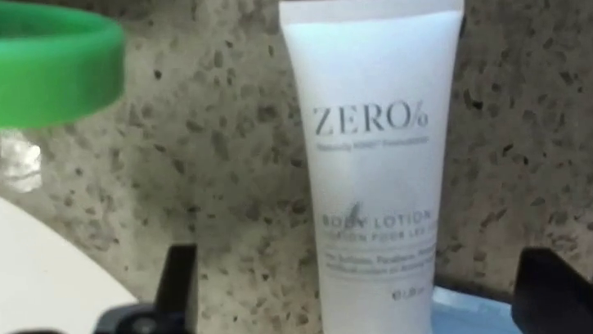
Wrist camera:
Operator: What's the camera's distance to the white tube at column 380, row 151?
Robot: 15.5 cm
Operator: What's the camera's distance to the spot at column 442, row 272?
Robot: 18.9 cm
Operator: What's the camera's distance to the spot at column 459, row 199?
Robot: 18.1 cm
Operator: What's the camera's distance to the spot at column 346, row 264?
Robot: 16.2 cm
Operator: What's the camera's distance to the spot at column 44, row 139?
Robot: 15.6 cm
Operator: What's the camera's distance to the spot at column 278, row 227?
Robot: 17.5 cm
